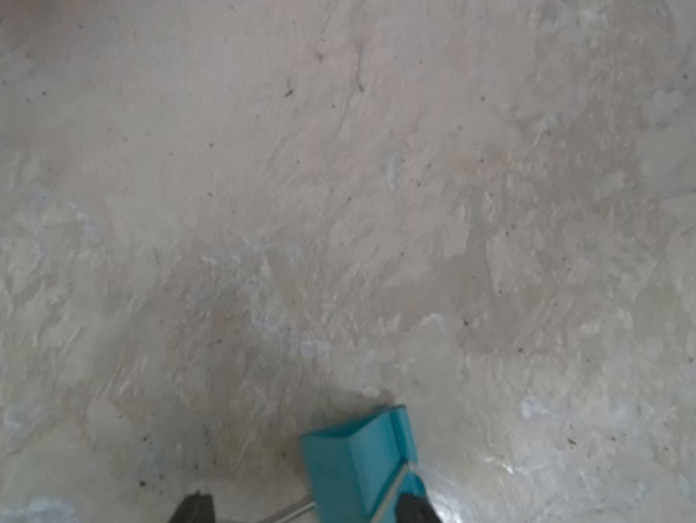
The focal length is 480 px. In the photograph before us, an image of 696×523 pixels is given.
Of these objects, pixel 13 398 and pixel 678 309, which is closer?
pixel 13 398

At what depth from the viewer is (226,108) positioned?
133 mm

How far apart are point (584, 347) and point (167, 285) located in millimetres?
123

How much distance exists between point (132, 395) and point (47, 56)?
89 mm

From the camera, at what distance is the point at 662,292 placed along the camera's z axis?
15.9cm

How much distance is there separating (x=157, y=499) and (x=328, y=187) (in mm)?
90

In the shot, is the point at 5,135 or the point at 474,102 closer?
the point at 5,135

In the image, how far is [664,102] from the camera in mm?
166

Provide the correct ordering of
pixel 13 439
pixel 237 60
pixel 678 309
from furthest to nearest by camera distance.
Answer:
pixel 678 309 > pixel 237 60 > pixel 13 439

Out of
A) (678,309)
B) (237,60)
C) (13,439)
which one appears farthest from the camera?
(678,309)

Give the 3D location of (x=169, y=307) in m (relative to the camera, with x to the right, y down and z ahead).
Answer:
(-0.048, 0.011, 0.125)

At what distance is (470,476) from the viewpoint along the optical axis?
13.9 centimetres

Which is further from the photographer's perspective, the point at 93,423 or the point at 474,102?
the point at 474,102

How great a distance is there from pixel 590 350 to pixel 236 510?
111 mm

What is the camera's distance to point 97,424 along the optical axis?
0.12 metres

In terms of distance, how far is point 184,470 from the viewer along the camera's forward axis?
122 mm

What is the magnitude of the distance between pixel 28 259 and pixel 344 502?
10.0cm

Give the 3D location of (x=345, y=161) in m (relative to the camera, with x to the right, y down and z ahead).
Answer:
(-0.002, -0.027, 0.140)

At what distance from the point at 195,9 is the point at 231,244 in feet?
0.21

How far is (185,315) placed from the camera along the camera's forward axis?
12.5 centimetres

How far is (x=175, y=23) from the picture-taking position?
0.434 ft

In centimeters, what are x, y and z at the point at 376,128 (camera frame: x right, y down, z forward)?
(0.8, -3.7, 14.3)

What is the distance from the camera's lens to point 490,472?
0.460 ft
